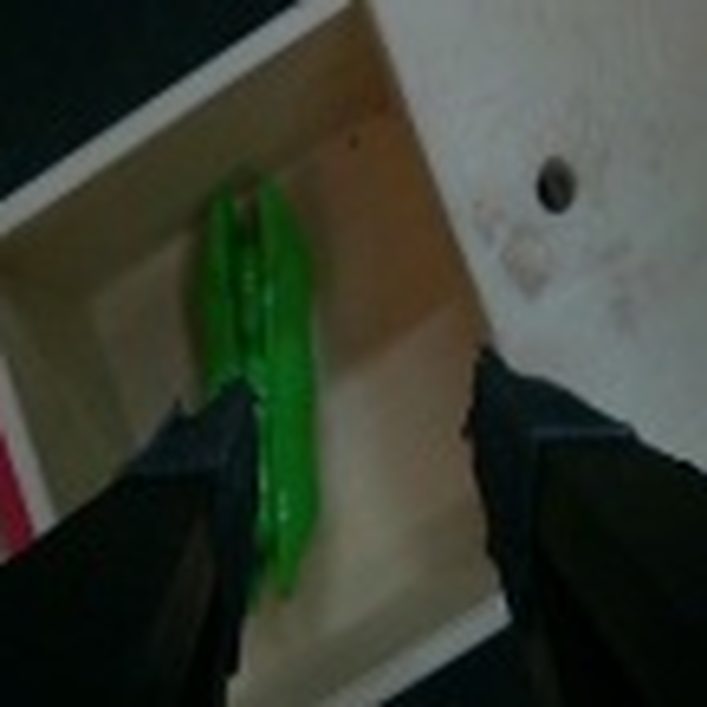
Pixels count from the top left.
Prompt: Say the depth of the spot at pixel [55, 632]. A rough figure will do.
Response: It's 8 centimeters away.

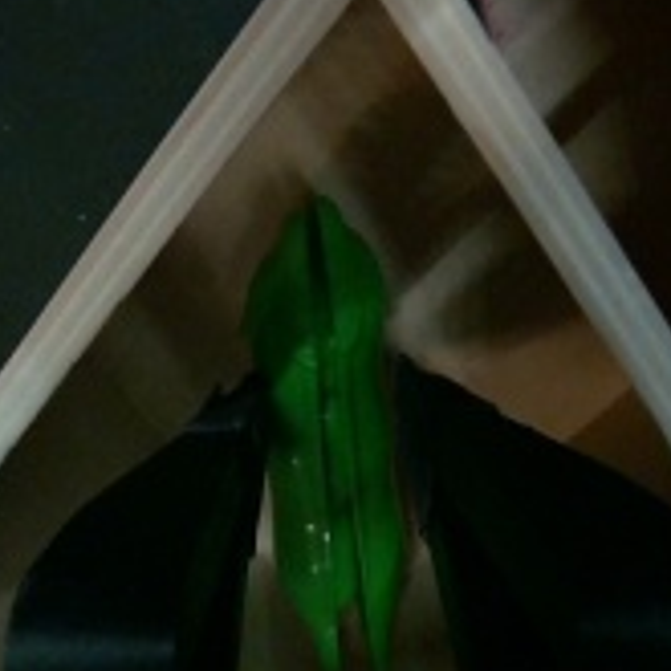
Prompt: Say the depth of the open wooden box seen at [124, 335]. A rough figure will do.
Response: It's 15 centimeters away.

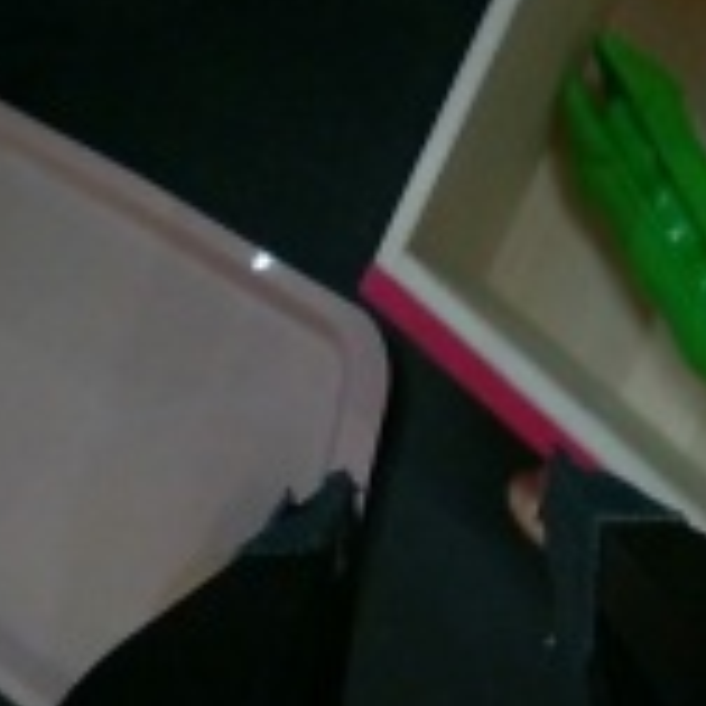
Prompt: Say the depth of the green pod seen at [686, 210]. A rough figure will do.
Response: It's 25 centimeters away.

